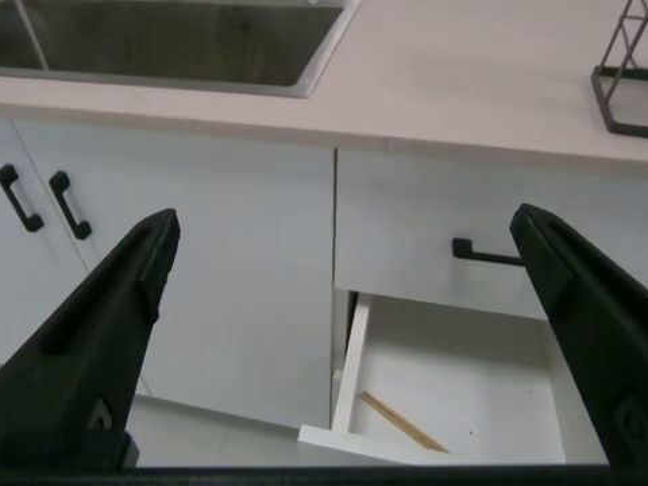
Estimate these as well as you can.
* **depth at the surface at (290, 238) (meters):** 0.548
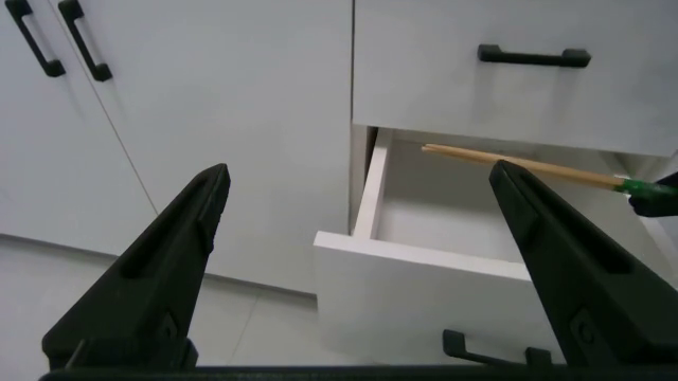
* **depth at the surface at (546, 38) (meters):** 0.351
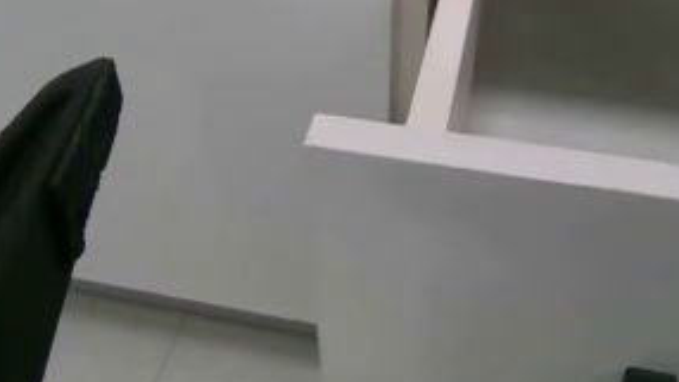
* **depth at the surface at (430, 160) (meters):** 0.273
